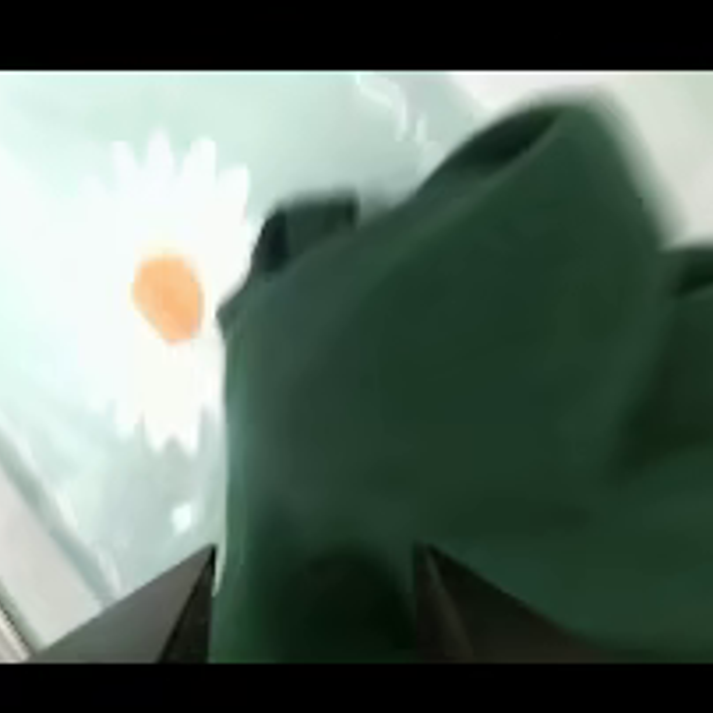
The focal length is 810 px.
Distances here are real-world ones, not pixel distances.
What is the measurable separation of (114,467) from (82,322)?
0.069 meters

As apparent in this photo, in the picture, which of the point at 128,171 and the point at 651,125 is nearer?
the point at 651,125

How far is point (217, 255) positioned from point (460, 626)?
0.697 ft

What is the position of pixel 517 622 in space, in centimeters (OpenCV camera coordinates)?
(2.9, 4.8, 14.6)

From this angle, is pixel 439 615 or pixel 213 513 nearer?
pixel 439 615

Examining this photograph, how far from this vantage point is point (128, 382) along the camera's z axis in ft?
1.186

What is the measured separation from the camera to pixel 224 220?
12.84 inches

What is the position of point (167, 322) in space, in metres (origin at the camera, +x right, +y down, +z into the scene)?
(-0.081, -0.015, 0.346)

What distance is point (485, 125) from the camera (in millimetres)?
273

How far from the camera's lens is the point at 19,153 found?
37.4 centimetres

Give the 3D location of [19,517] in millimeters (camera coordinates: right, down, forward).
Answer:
(-175, 83, 407)

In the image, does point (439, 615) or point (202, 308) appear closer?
point (439, 615)

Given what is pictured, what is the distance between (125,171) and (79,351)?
87 mm

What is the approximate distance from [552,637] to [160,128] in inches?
10.53

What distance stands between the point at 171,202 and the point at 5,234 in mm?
104

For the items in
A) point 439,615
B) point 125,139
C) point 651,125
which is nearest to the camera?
point 439,615

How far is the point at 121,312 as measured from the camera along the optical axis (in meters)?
0.358

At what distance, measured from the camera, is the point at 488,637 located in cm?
14.1

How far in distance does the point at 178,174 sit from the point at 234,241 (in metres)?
0.039

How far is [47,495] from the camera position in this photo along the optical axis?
39.6cm

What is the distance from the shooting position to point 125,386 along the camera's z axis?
1.189 feet

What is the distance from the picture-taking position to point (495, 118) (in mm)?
271

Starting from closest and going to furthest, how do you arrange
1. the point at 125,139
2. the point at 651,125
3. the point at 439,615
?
the point at 439,615, the point at 651,125, the point at 125,139
